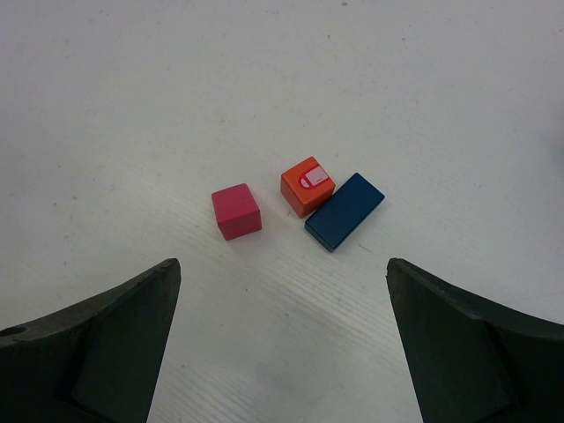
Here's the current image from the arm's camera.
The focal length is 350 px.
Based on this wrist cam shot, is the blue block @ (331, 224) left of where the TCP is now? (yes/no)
no
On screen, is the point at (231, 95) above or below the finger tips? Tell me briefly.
The point at (231, 95) appears above the finger tips in the shot.
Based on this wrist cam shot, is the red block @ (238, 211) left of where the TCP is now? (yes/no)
yes
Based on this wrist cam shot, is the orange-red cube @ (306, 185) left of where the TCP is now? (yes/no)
no
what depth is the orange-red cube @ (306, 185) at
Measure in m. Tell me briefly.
Close to 0.247 metres.
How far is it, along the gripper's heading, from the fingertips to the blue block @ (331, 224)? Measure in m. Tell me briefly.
The blue block @ (331, 224): 0.077 metres.
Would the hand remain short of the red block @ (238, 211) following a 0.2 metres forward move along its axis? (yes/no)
no
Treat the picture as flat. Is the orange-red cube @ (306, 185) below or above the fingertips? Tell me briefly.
In the picture, the orange-red cube @ (306, 185) is above the fingertips.
